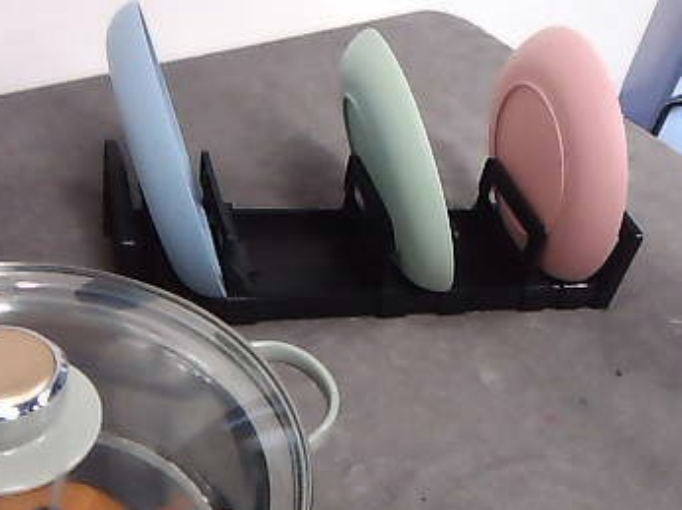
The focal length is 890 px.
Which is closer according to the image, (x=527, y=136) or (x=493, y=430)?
(x=493, y=430)

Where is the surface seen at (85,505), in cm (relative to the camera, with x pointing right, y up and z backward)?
(-11.2, -11.1, -39.9)

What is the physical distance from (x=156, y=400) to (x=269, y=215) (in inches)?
11.57

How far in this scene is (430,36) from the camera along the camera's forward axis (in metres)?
1.137

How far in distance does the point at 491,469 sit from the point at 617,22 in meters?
1.279

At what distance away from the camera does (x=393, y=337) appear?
677 millimetres

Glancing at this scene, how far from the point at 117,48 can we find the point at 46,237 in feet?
0.652

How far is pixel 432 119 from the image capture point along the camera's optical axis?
965mm

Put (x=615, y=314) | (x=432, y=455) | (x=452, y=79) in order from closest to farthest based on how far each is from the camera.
(x=432, y=455) → (x=615, y=314) → (x=452, y=79)

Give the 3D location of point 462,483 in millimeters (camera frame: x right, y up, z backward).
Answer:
(79, -150, -573)

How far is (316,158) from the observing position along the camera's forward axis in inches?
33.73

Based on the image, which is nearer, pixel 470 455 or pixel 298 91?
pixel 470 455

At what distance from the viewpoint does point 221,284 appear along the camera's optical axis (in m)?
0.617

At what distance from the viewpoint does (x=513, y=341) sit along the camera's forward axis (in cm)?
69.8

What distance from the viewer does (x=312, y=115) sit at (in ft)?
3.029

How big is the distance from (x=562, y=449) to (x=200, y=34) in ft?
1.947

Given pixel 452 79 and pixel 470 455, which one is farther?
pixel 452 79

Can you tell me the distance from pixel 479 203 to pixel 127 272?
32.3 cm

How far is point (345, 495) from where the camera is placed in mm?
551

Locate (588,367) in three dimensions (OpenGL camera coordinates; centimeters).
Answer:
(19.5, -8.8, -69.0)

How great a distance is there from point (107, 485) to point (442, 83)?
2.258ft

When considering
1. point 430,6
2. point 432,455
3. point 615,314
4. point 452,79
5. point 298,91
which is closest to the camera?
point 432,455

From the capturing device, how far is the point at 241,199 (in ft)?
2.560
